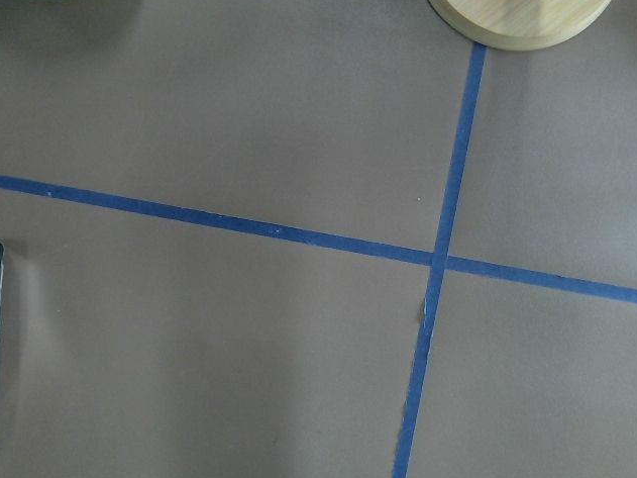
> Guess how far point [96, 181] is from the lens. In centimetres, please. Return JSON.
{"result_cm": 34.0}
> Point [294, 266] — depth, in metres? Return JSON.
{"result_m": 0.339}
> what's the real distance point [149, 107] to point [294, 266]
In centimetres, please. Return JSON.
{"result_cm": 15.5}
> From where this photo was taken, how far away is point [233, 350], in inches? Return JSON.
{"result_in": 13.4}
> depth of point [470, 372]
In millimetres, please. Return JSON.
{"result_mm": 338}
